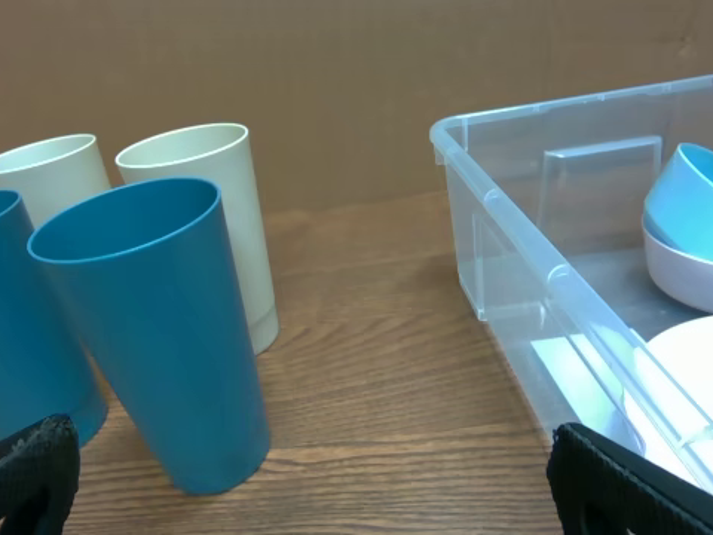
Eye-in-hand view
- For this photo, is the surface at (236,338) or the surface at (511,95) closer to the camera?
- the surface at (236,338)
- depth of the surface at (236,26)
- approx. 51.3 centimetres
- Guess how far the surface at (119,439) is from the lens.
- approx. 31.9 centimetres
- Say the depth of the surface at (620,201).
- approx. 42.1 centimetres
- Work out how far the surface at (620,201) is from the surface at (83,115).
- approx. 57.7 centimetres
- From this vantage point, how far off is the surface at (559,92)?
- approx. 56.9 centimetres
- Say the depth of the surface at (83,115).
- approx. 55.2 centimetres
